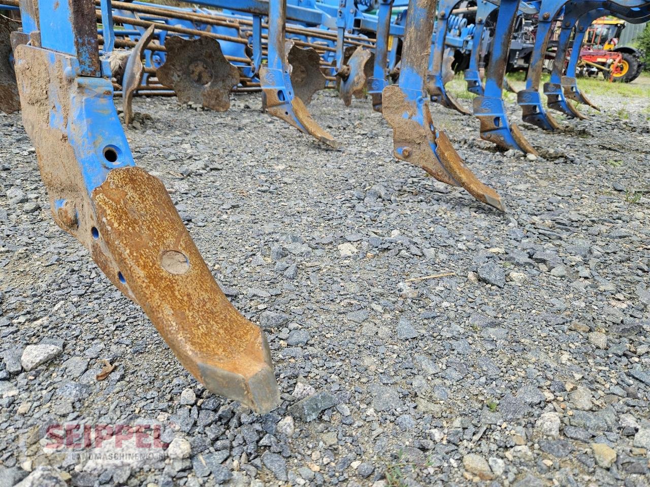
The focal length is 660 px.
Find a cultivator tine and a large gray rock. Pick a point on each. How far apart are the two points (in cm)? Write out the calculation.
Cultivator tine: at (182, 289), depth ~ 67.6 cm
Large gray rock: at (312, 406), depth ~ 68.3 cm
Gap in the image plane ~ 17.9 cm
Depth gap = 68.3 - 67.6 = 0.7 cm
Total distance = sqrt(gap in the image plane**2 + depth gap**2) = sqrt(17.9**2 + 0.7**2) = 17.9 cm
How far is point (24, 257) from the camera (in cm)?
93.4
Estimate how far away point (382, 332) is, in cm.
82.1
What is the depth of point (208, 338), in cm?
65.2
